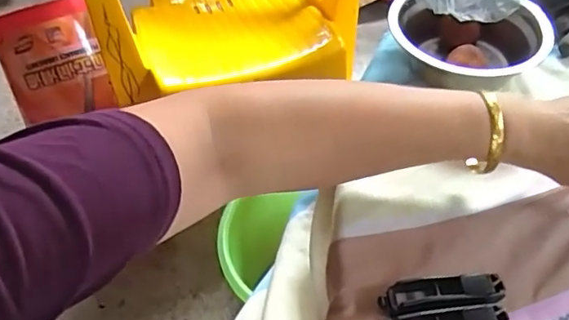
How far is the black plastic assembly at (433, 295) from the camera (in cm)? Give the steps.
Edges: (378, 302), (503, 284)
True size: about 7.6 cm
Apparent size = sqrt((503 - 378)^2 + (302 - 284)^2) = 126 px
Focal length: about 530 px
Depth = focal length * true size / apparent size = 530 * 7.6 / 126 = 32.0 cm
